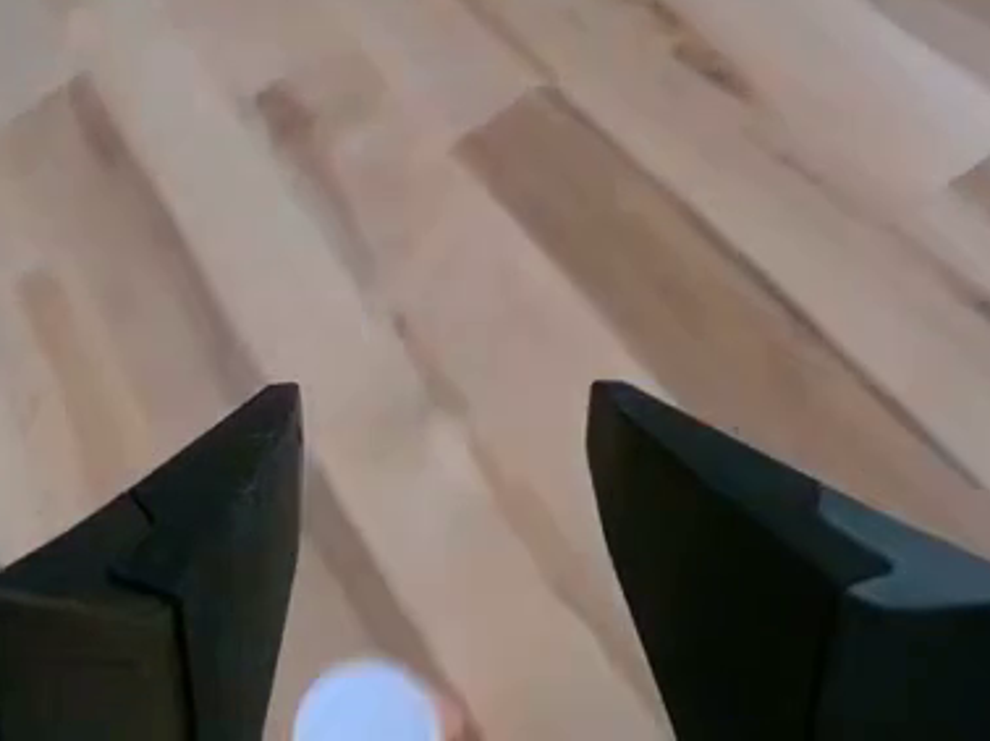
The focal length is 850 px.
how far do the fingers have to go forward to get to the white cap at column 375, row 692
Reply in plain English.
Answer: The forward offset of the white cap at column 375, row 692 from the gripper's fingertips along the tool axis is 19mm.
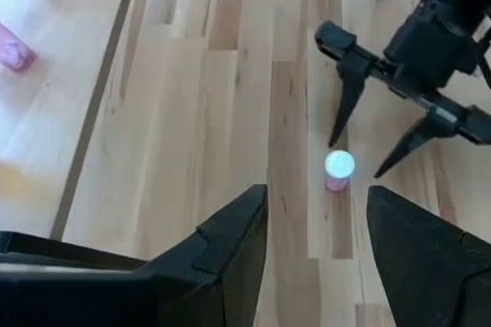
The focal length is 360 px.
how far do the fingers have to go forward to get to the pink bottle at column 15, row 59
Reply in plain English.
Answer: The forward offset of the pink bottle at column 15, row 59 from the gripper's fingertips along the tool axis is 306mm.
